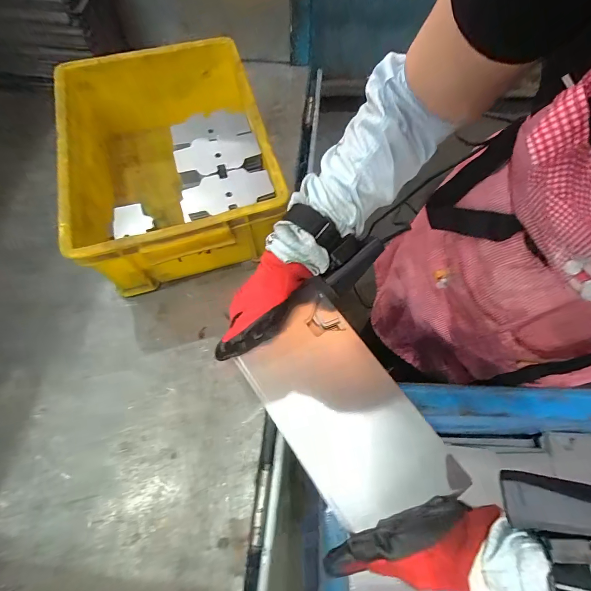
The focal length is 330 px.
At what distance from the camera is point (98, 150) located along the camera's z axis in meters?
0.522

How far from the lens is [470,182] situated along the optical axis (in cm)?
41.8

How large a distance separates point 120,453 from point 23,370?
0.181 meters

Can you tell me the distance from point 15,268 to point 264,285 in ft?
1.383

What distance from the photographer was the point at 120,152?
1.888 ft

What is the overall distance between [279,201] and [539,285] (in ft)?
0.984

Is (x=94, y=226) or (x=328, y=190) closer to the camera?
(x=328, y=190)

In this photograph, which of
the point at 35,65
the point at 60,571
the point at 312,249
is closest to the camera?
the point at 312,249

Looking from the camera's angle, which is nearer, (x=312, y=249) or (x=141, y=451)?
(x=312, y=249)

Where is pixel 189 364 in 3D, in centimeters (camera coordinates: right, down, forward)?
(-13.9, 9.1, 43.4)

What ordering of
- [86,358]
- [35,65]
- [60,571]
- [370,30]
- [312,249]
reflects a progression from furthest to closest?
[370,30]
[35,65]
[86,358]
[60,571]
[312,249]

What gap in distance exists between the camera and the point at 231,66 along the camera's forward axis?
1.774ft

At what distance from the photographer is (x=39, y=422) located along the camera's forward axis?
40.9cm

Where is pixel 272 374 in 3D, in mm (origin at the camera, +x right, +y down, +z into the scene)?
(-25, 86, 360)

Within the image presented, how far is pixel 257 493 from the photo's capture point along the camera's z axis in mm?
373

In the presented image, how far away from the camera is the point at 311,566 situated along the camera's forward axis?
81.9cm

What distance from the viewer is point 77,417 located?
412 mm

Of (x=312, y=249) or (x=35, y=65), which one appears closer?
(x=312, y=249)

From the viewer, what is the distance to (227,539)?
0.359 metres

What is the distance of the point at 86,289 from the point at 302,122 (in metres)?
0.478

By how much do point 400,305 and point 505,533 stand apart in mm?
417

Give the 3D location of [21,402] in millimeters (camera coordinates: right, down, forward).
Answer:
(-347, 135, 418)

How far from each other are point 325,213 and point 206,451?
306 mm
